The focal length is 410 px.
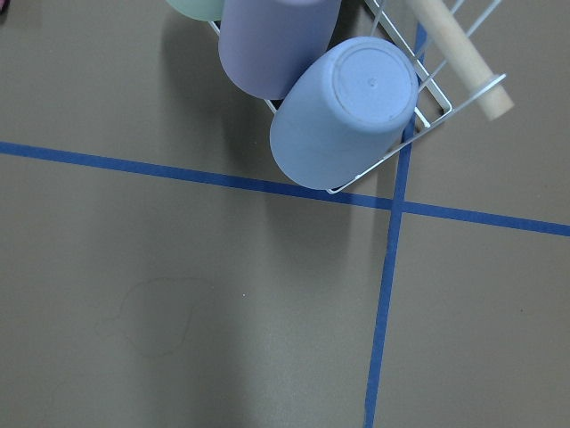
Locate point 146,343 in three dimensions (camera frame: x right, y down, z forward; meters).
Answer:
(-0.122, 0.115, 0.361)

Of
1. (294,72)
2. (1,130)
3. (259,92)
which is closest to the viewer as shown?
(294,72)

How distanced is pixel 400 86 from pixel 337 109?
3.4 centimetres

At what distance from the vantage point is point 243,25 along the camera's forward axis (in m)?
0.25

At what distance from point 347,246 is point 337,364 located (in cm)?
10.5

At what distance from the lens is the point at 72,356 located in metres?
0.36

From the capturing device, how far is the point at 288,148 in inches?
10.01

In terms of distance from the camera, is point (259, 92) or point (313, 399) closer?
point (259, 92)

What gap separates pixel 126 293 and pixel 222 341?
0.09 meters

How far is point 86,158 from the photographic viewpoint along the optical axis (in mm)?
360

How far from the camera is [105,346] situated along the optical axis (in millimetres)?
359

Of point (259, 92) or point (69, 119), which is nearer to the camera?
point (259, 92)

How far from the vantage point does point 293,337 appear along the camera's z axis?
366 mm

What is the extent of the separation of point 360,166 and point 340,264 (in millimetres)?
145

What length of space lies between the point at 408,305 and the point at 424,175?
11.8cm

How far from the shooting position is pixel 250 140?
36.6cm

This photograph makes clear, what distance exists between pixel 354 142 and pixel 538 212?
25.3cm

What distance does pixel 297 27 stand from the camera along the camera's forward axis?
0.773ft

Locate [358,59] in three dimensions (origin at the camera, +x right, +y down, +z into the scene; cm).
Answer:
(3.7, -7.8, 20.9)

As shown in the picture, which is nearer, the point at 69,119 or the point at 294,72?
the point at 294,72

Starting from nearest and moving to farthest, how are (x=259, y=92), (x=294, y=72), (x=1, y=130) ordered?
1. (x=294, y=72)
2. (x=259, y=92)
3. (x=1, y=130)

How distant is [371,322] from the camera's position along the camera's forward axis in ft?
1.21

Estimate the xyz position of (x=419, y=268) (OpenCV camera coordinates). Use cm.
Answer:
(12.1, 5.1, 37.1)
